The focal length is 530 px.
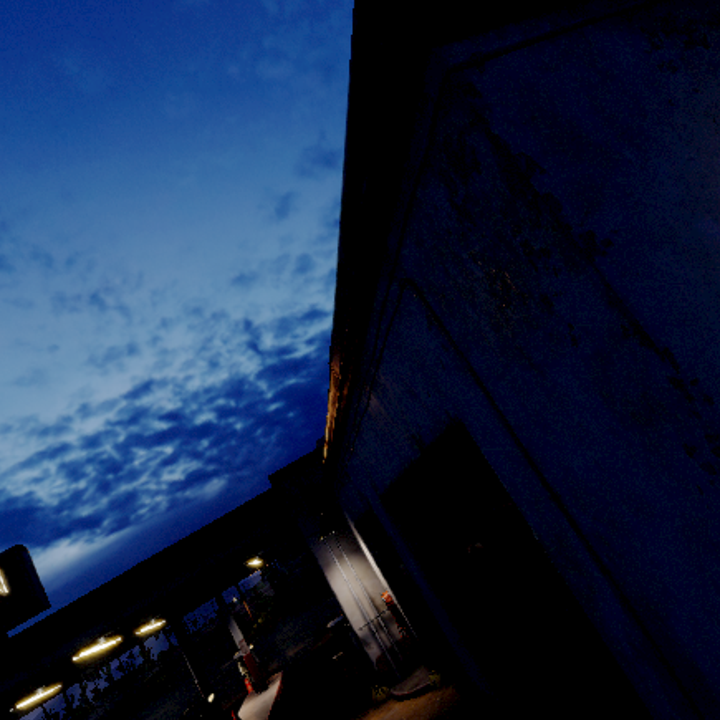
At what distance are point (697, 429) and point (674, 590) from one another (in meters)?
0.70

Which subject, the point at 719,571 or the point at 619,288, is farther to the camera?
the point at 719,571

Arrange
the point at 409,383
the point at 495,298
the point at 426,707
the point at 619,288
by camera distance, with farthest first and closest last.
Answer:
the point at 426,707
the point at 409,383
the point at 495,298
the point at 619,288

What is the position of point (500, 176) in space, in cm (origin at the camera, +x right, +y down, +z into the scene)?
(39, -50, 141)

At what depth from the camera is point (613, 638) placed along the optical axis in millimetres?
2130

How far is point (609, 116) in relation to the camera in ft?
4.65

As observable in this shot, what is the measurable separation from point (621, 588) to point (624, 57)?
5.90 feet

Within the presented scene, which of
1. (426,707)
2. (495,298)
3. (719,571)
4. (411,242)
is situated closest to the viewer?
(719,571)

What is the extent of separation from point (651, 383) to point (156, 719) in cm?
3797

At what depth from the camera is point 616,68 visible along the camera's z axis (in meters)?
1.49

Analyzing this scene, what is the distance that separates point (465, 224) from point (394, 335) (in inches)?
47.4

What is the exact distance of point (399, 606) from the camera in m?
9.85

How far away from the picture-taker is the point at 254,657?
19.9 m

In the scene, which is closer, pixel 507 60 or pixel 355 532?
pixel 507 60

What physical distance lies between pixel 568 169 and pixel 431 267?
78cm

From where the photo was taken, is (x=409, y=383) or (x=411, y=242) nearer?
(x=411, y=242)

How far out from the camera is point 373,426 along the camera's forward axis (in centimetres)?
443

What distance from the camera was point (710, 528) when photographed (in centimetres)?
129

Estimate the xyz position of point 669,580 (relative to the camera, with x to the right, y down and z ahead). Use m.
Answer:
(0.97, 0.69, 1.57)

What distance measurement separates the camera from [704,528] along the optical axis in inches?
51.7

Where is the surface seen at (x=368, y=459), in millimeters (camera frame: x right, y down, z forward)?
(114, 1004, 5391)

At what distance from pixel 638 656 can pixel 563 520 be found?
0.61m

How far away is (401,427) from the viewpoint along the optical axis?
3.63 m
